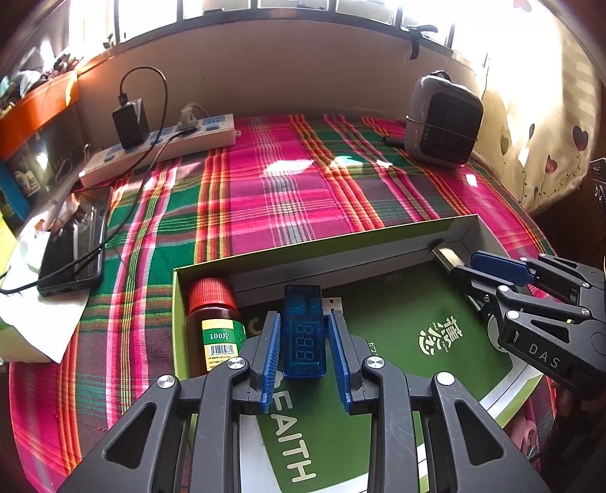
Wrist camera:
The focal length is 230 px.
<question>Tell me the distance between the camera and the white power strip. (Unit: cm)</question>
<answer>Roughly 24.5 cm</answer>
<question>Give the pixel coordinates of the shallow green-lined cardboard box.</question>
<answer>(303, 256)</answer>
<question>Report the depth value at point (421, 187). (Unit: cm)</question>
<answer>Roughly 24.4 cm</answer>
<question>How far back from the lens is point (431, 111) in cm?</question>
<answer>Roughly 22.3 cm</answer>
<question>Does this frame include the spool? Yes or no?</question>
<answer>No</answer>
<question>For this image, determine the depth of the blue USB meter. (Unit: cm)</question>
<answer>Roughly 11.8 cm</answer>
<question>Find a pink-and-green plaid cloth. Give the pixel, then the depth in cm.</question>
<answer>(287, 197), 20.9 cm</answer>
